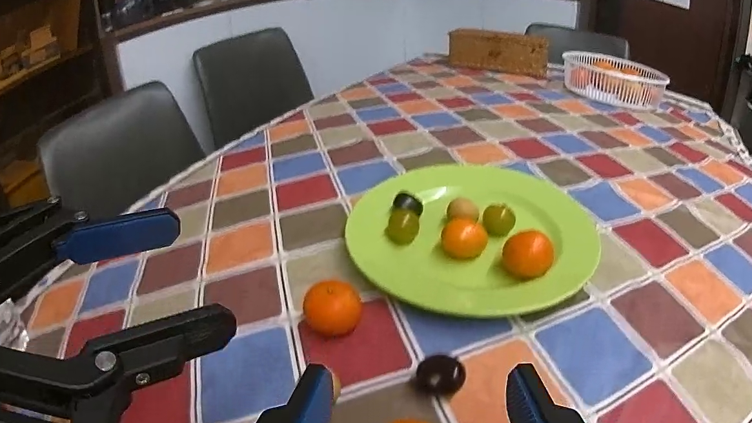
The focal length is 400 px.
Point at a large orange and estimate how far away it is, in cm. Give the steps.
Location: (333, 307)
Edges: (302, 311), (363, 305)
Apparent size = sqrt((363 - 302)^2 + (311 - 305)^2) = 61 px
True size ≈ 4.1 cm
Depth = focal length * true size / apparent size = 400 * 4.1 / 61 = 26.9 cm
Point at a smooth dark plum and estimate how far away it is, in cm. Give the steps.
Location: (441, 373)
Edges: (415, 370), (465, 381)
Apparent size = sqrt((465 - 415)^2 + (381 - 370)^2) = 51 px
True size ≈ 2.9 cm
Depth = focal length * true size / apparent size = 400 * 2.9 / 51 = 22.7 cm
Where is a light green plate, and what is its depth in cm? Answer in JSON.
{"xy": [569, 272], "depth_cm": 29.0}
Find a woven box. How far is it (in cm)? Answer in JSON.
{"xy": [497, 53], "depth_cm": 87.7}
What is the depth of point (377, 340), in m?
0.265
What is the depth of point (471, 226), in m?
0.313
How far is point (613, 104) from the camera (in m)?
0.727
